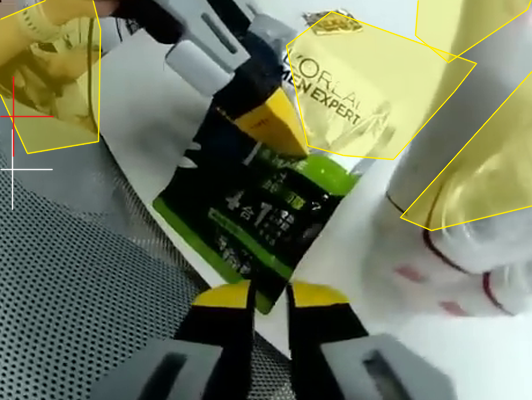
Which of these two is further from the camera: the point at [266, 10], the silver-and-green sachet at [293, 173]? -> The point at [266, 10]
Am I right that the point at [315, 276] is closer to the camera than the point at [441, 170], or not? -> No
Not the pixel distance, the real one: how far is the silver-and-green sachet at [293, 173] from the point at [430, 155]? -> About 8.0 cm
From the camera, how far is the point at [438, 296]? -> About 7.9 cm
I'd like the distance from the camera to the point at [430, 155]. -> About 7.0 cm
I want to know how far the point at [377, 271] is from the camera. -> About 13.1 cm
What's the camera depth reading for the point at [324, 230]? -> About 14.6 cm
